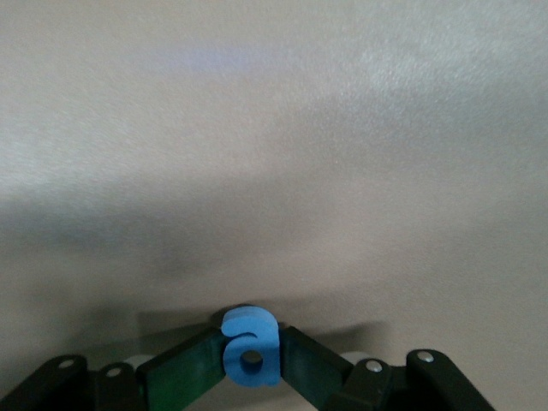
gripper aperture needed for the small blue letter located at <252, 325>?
2.1 cm.
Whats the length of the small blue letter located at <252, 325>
3.3 cm.
